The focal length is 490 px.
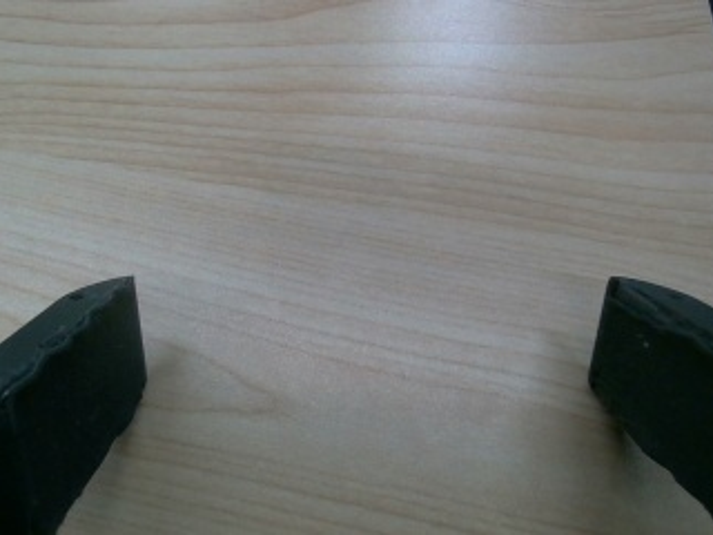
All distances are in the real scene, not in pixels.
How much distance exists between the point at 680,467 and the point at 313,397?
6.2cm

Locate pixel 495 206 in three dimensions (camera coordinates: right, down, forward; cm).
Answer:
(3.4, -1.5, 12.3)

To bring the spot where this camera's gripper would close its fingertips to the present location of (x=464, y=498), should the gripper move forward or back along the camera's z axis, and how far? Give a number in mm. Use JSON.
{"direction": "back", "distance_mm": 20}

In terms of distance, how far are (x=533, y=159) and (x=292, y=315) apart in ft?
0.247

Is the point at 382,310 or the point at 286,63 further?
the point at 286,63

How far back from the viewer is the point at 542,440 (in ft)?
0.324

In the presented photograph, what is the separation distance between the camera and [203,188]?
120 mm

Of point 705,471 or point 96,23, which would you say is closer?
point 705,471

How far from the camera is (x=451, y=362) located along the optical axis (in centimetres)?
10.4

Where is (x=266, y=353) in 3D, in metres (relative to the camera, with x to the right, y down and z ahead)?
(-0.019, 0.018, 0.103)

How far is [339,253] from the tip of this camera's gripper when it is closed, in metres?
0.012

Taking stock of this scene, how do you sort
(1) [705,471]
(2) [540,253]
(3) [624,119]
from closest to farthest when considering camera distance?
1. (1) [705,471]
2. (2) [540,253]
3. (3) [624,119]

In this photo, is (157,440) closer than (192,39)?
Yes

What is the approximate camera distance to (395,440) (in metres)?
0.097

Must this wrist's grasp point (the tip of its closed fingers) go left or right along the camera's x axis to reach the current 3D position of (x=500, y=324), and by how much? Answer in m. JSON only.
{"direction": "right", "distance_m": 0.030}

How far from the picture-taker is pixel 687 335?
70 mm

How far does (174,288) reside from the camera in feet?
0.353

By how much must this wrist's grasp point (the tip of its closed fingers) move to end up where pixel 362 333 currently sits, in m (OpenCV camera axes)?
(-0.001, 0.008, -0.007)

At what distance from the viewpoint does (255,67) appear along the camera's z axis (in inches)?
5.51

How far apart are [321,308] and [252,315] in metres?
0.015

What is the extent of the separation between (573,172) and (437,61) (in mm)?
51

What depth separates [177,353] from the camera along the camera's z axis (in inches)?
3.99

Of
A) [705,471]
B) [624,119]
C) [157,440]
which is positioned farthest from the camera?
[624,119]

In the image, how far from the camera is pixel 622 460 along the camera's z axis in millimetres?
98

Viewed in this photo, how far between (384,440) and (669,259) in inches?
3.17

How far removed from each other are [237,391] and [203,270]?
0.029 metres

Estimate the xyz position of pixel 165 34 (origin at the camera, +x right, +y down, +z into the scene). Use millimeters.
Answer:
(-59, -72, 145)
